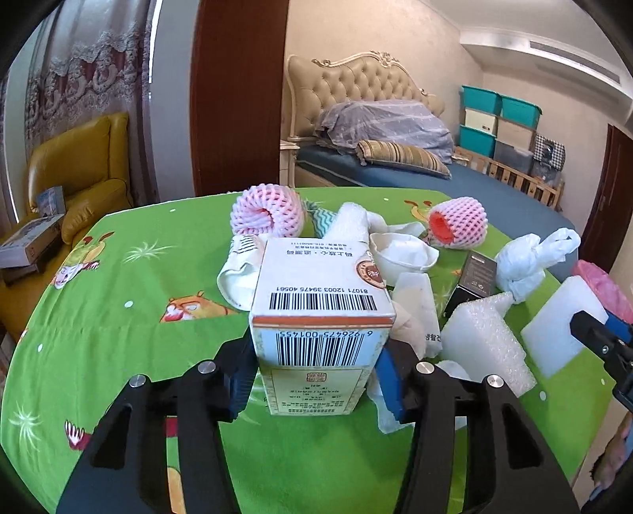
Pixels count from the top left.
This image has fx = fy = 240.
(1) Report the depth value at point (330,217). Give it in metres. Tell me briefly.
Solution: Relative to the camera, point (330,217) sits at a depth of 0.269 m.
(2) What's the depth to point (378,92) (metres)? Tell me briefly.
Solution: Point (378,92) appears at a camera distance of 1.854 m.
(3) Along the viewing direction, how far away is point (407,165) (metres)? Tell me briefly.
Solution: The range from the camera to point (407,165) is 1.249 m.
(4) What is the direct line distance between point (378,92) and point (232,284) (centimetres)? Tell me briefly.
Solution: The direct distance between point (378,92) and point (232,284) works out to 240.1 cm.
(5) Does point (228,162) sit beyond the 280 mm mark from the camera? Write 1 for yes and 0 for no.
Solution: 1
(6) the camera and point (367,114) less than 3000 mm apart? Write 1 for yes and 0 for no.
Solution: 1
